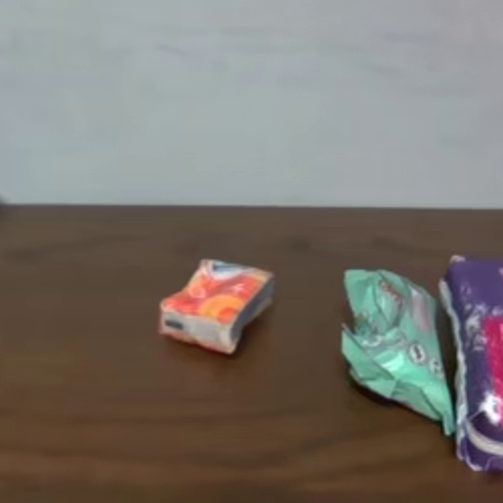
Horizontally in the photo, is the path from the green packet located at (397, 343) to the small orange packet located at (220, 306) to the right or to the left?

left

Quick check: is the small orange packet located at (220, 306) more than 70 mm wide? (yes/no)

no

